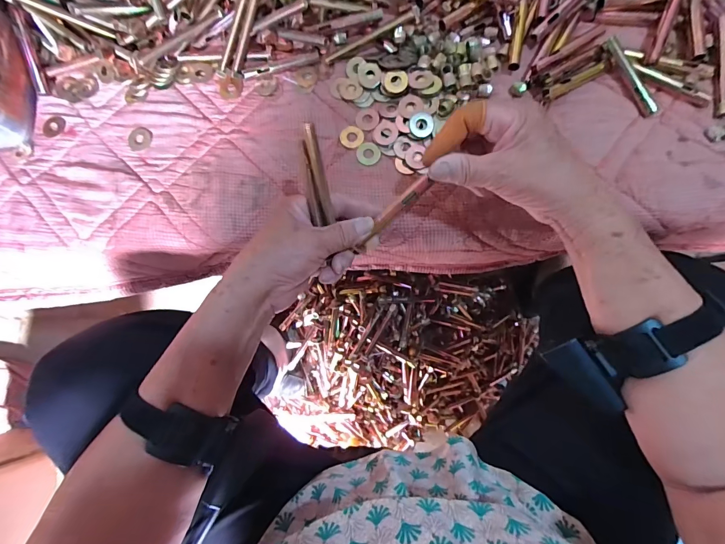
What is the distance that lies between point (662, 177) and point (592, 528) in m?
0.324

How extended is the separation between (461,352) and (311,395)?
324mm

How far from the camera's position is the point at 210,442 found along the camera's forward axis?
27.7 cm

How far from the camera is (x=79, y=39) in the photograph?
369mm

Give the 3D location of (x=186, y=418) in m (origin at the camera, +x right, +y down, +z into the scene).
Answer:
(-0.131, 0.109, 0.265)

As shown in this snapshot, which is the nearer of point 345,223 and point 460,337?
point 345,223

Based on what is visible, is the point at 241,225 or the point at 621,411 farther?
the point at 241,225

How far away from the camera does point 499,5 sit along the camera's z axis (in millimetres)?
355

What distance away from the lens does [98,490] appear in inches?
9.54

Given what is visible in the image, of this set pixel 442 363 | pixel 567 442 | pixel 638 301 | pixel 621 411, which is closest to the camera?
pixel 638 301

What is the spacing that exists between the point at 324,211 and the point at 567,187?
185 millimetres

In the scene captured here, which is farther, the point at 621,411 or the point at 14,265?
the point at 14,265

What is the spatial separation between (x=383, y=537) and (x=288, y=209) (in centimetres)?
26.5

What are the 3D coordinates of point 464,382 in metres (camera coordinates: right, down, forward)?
(0.198, 0.213, 0.689)

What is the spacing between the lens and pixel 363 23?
15.02 inches

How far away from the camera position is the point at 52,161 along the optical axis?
372mm

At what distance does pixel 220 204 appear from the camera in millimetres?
356

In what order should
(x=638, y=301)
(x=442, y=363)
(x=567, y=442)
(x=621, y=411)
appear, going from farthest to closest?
(x=442, y=363) → (x=567, y=442) → (x=621, y=411) → (x=638, y=301)

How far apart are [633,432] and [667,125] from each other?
28.7 centimetres

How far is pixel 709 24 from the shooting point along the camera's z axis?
348mm

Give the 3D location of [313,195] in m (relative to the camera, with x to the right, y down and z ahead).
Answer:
(-0.040, -0.063, 0.293)

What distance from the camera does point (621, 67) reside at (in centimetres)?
34.6

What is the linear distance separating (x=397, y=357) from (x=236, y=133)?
16.33 inches
